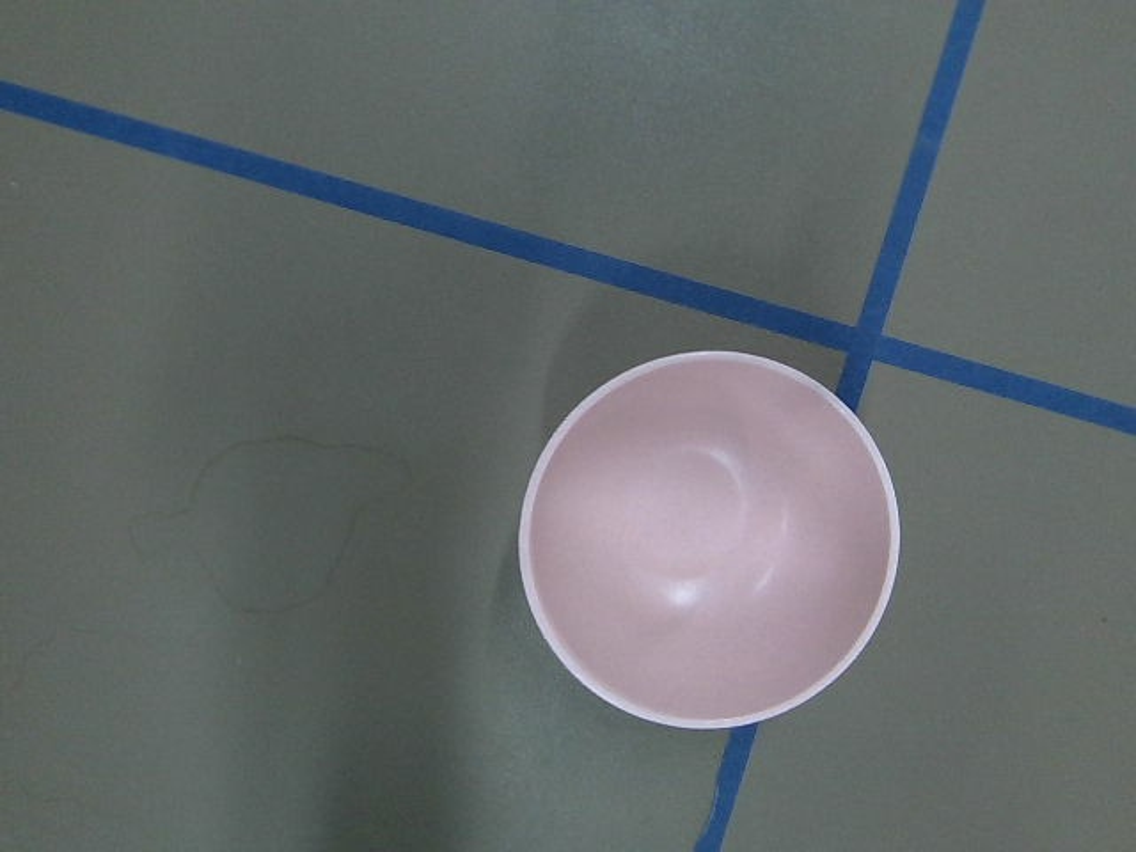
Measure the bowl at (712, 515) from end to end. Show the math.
Physical span ≈ 12.4 cm
Edges: (519, 539), (897, 539)
Apparent span = 897 - 519 = 378 px
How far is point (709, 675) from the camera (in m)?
0.287
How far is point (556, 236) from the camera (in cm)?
31.2
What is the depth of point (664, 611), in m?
0.306
